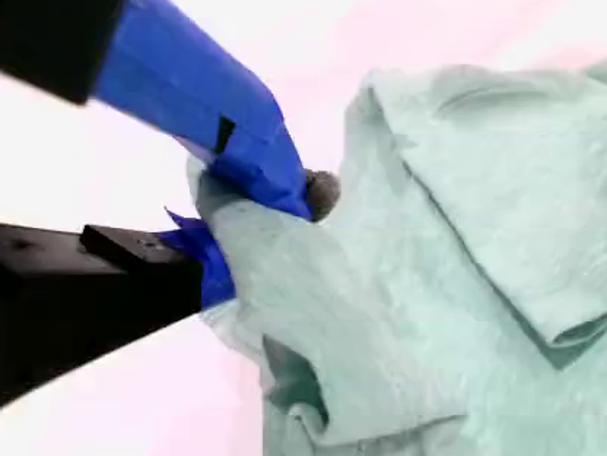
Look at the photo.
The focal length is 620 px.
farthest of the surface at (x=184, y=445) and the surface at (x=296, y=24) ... the surface at (x=296, y=24)
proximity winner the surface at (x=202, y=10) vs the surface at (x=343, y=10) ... the surface at (x=343, y=10)
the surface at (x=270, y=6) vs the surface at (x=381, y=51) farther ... the surface at (x=270, y=6)
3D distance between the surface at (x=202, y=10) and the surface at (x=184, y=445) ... 22.5 cm
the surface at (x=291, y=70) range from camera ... 25.3 cm
